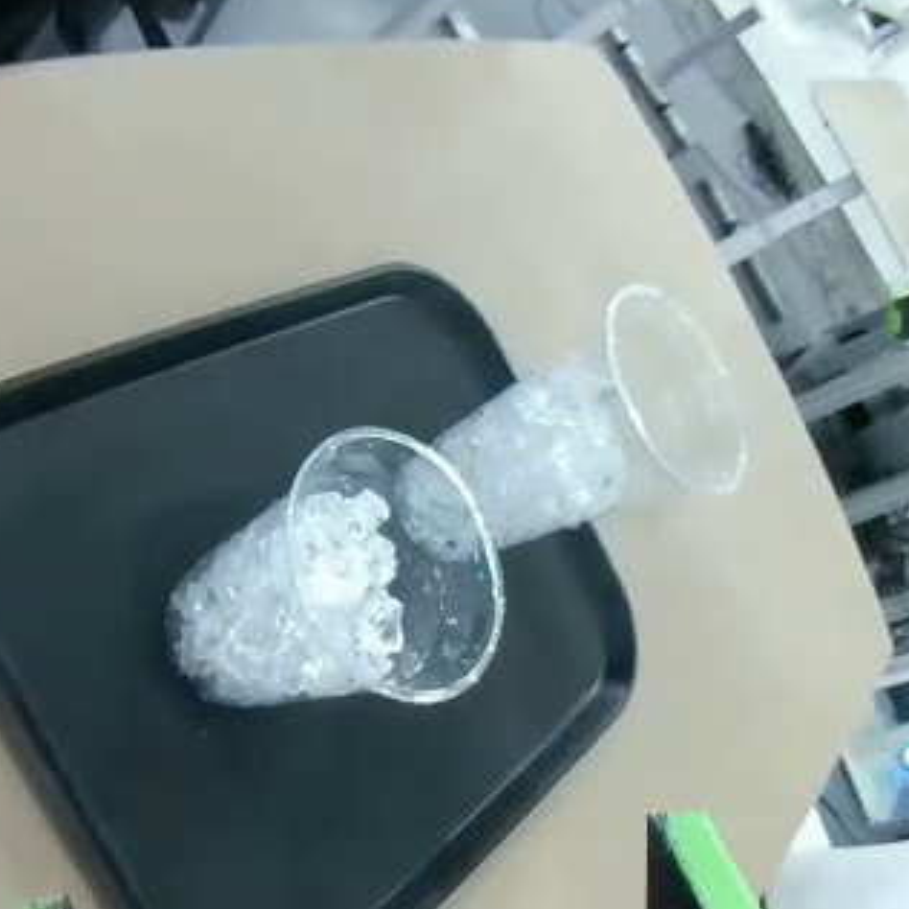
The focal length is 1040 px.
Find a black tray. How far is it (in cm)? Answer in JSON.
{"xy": [268, 844], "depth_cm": 39.8}
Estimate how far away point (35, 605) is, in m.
0.368
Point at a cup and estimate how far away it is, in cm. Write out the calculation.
Location: (358, 585)
Edge pixels: (190, 569), (495, 565)
Size in pixels = √((495 - 190)² + (569 - 565)²) = 305 px
True size ≈ 11.1 cm
Depth = focal length × true size / size in pixels = 1040 × 11.1 / 305 = 37.8 cm
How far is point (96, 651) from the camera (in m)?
0.377
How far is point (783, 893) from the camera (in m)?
0.786
